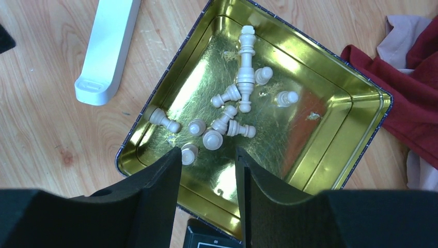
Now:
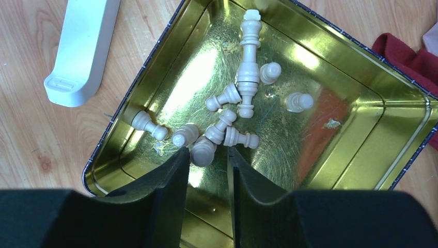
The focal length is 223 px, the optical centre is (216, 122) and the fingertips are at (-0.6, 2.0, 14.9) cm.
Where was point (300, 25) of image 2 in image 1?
[285, 38]
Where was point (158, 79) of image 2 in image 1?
[171, 81]
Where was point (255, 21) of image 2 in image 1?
[250, 35]
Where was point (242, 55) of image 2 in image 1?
[240, 61]
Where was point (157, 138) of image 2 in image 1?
[172, 130]
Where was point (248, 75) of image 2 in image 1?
[246, 77]
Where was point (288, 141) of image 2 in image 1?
[279, 131]
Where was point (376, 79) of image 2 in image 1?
[344, 80]
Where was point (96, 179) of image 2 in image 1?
[123, 165]
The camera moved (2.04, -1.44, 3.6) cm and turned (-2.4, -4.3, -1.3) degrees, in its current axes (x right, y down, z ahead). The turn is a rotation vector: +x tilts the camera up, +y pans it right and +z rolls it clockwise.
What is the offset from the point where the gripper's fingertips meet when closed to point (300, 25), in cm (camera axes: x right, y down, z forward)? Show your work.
Same point in image 1: (285, 38)
Lens distortion: small
Corrected for the turn = (285, 38) rotated by (2.4, 4.3, 1.3) degrees = (307, 27)
Parallax in x = 307 − 300 = 7 px, too small to triangulate
Estimated depth ≈ 14.7 cm
Right of the camera = (x − centre x) × depth ÷ focal length = (300 − 216) × 14.7 ÷ 223 = 5.5 cm
Down from the camera = (y − centre y) × depth ÷ focal length = (25 − 122) × 14.7 ÷ 223 = -6.4 cm
Offset = (right, down, depth) − fingertips = (5.5, -6.4, 14.7) − (-0.6, 2.0, 14.9) = (6.1, -8.4, -0.2) cm
Between the fingers? no
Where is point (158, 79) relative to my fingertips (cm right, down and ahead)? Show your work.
Same point in image 1: (171, 81)
Lens distortion: small
Corrected for the turn = (171, 81) rotated by (2.4, 4.3, 1.3) degrees = (189, 71)
Parallax in x = 189 − 158 = 31 px
Pixels from centre = 189 − 216 = -27 px
Depth = (focal length × move right − pixels from centre × move ahead) ÷ parallax = (223 × 2.04 − (-27) × 3.6) ÷ 31 = (454.92 − (-97.2)) ÷ 31 = 552.12 ÷ 31 = 17.8 cm
Right of the camera = (x − centre x) × depth ÷ focal length = (158 − 216) × 17.8 ÷ 223 = -4.6 cm
Down from the camera = (y − centre y) × depth ÷ focal length = (79 − 122) × 17.8 ÷ 223 = -3.4 cm
Offset = (right, down, depth) − fingertips = (-4.6, -3.4, 17.8) − (-0.6, 2.0, 14.9) = (-4.0, -5.4, 2.9) cm
Between the fingers? no
